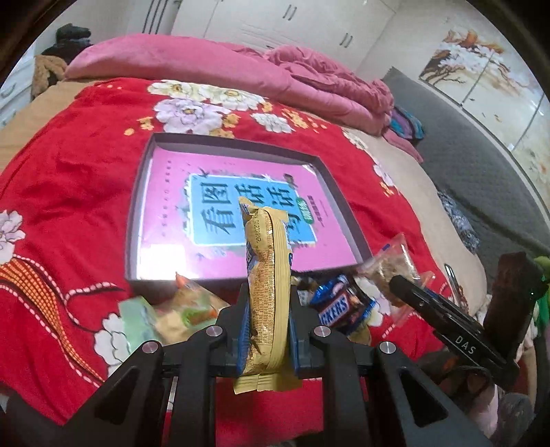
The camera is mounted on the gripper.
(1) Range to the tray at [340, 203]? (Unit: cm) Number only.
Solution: 34.3
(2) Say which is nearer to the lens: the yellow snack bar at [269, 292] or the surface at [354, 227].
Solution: yellow snack bar at [269, 292]
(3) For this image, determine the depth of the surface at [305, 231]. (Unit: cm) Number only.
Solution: 29.9
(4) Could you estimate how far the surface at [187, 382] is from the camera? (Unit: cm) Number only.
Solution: 5.1
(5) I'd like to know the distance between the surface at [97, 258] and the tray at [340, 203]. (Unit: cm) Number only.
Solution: 35.3
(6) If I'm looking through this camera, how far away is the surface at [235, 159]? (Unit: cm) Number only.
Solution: 32.7
